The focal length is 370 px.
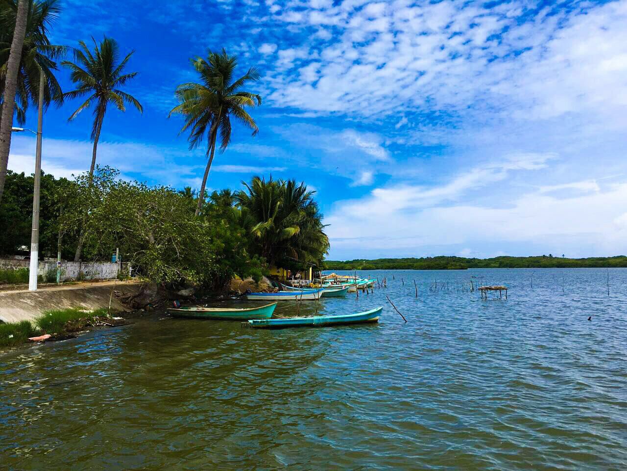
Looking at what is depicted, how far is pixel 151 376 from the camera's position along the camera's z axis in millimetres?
10133

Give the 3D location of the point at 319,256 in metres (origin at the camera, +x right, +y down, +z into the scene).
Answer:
(0.76, 2.57, 45.28)

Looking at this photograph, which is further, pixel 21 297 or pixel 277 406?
pixel 21 297

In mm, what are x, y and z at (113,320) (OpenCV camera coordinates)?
(-9947, 4225, 18234)

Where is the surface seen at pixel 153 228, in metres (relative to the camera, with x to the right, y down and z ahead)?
(-9.26, -0.41, 21.17)

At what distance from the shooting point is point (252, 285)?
37938 mm

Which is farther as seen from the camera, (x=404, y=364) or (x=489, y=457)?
(x=404, y=364)

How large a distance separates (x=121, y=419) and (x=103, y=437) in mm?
744

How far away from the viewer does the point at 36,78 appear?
74.2 ft

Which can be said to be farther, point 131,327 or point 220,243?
point 220,243

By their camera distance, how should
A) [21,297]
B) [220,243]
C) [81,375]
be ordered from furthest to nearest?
[220,243] > [21,297] > [81,375]

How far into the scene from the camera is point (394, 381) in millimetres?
9922

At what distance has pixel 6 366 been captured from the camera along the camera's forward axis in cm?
1063

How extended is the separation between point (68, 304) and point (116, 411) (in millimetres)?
12411

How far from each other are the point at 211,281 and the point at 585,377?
26.3m

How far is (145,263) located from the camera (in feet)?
69.0

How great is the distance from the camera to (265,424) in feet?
23.6

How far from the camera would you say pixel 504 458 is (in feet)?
19.4

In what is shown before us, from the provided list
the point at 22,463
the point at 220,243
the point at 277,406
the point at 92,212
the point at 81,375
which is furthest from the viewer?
the point at 220,243

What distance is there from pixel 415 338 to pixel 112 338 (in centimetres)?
1268

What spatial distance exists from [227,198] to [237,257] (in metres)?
12.0

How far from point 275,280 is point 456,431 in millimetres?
32942

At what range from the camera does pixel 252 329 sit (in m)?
18.0
